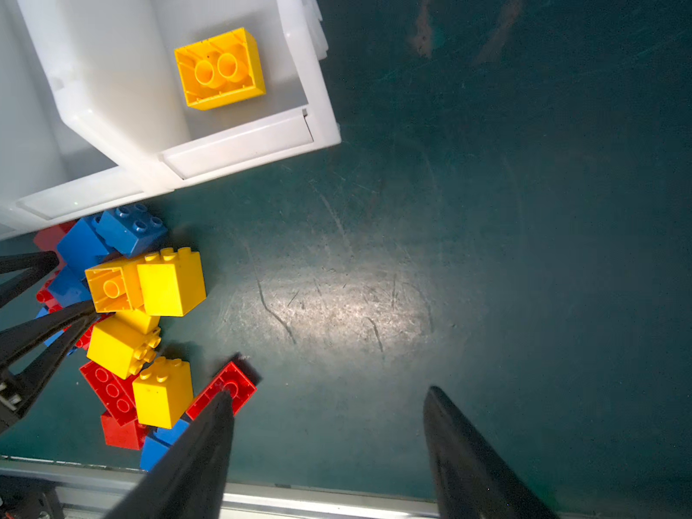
Q: Next: the spot at pixel (486,434) or the spot at pixel (97,412), which is closer to the camera?
A: The spot at pixel (486,434).
Q: Let me know whether the spot at pixel (620,335) is farther from the camera than 300 millimetres.
A: No.
Q: Less than 300 millimetres between the lens and the spot at pixel (386,95)?
A: Yes.
Q: How far away does the spot at pixel (386,334) sit from the point where this was shot in mm?
A: About 232 millimetres.
Q: Give me the range from the camera to the spot at pixel (160,48). Use mm.
A: About 183 millimetres.
Q: Estimate the distance from the camera to the spot at pixel (325,205). Use mm.
A: About 211 millimetres.
Q: How far is the spot at pixel (386,95) away from the spot at pixel (97,412) in mm?
A: About 391 millimetres.
Q: I want to know how far the spot at pixel (620,335) is from the spot at pixel (486,434). Use mm.
A: About 113 millimetres.
